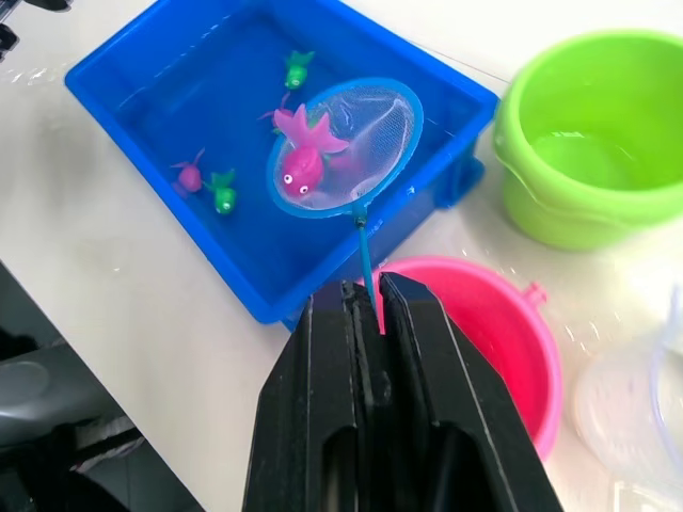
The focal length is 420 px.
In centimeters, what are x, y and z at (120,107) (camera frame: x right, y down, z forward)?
(-19.7, -12.9, 36.8)

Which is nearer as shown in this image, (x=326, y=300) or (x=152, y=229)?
(x=326, y=300)

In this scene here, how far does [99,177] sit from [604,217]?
1.371 ft

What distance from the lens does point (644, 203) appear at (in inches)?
8.15

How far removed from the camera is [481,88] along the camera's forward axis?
0.832ft

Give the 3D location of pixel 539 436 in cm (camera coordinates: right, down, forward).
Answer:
(9.1, 8.5, 19.0)

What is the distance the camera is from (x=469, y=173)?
302 mm

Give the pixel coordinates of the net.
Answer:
(347, 149)

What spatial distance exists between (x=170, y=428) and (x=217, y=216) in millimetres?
161

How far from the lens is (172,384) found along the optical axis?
31.0 cm

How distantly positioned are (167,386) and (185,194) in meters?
0.150

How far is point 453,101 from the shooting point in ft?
0.897

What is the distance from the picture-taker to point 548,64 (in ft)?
0.783

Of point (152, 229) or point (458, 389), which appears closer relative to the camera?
point (458, 389)

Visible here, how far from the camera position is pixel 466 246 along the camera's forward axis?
298 mm

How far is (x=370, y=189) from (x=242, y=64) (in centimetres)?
28.9

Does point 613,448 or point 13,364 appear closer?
point 613,448

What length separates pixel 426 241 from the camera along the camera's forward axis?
303 mm
